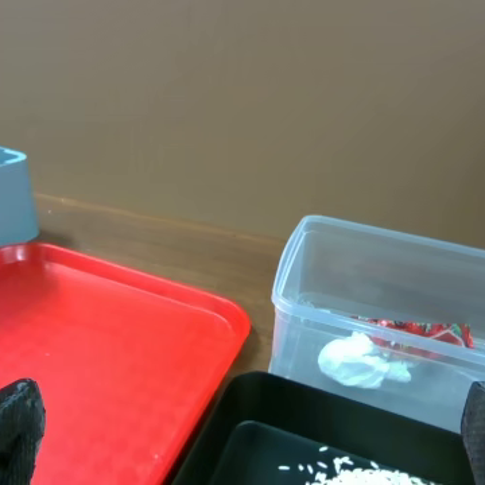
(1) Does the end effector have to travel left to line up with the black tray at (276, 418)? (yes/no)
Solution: no
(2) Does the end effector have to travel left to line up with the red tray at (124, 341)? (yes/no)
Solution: yes
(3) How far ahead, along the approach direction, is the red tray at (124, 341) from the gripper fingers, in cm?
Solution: 24 centimetres
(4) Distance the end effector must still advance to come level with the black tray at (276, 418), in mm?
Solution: 168 millimetres
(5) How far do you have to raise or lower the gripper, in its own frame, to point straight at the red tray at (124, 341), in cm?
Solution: down by 17 centimetres
